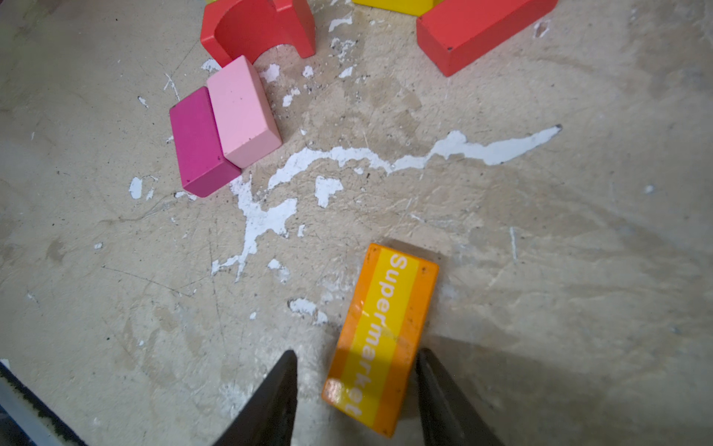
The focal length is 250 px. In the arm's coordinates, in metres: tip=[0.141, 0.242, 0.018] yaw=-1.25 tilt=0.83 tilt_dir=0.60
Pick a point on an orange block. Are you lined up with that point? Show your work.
Orange block: at (381, 339)
Going straight down, the gripper lands at: (353, 365)
Offset right in the image ≈ 0.013 m
Offset up in the image ≈ 0.009 m
Image right, in the arm's axes = (cos(yaw), sin(yaw)) = (cos(-1.25), sin(-1.25)) = (0.315, -0.949)
Image up, in the arm's axes = (-sin(yaw), cos(yaw)) = (0.949, 0.315)
Move = offset right · image right + offset up · image up = 0.013 · (0.315, -0.949) + 0.009 · (0.949, 0.315) = (0.013, -0.010) m
Target = tip + move = (0.141, 0.242) + (0.013, -0.010) = (0.154, 0.232) m
Length of the move = √(0.013² + (-0.010)²) = 0.016 m
Lined up (within 0.02 m)? 0.016 < 0.02, so yes
